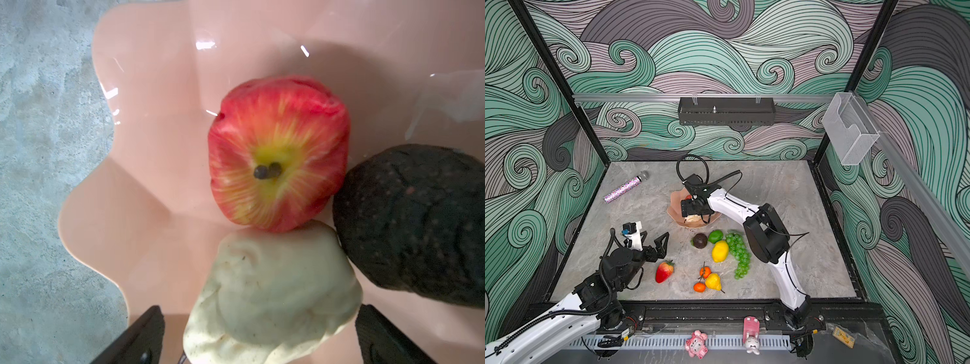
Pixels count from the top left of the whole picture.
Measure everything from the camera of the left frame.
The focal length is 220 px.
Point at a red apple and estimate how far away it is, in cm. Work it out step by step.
Position in the image: (280, 152)
Edge pixels: (208, 147), (347, 159)
Apparent size = √((347 − 208)² + (159 − 147)²) = 140 px
Real size ≈ 5.6 cm
Distance = focal length × real size / apparent size = 220 × 5.6 / 140 = 8.8 cm
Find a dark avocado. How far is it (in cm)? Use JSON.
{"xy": [445, 223], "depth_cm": 6.3}
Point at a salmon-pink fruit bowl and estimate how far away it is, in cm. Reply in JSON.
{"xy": [148, 101], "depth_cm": 12.4}
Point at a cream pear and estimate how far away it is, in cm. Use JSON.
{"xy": [277, 287], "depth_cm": 8.8}
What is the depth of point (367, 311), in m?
0.09
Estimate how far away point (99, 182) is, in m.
0.12
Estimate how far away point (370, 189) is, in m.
0.09
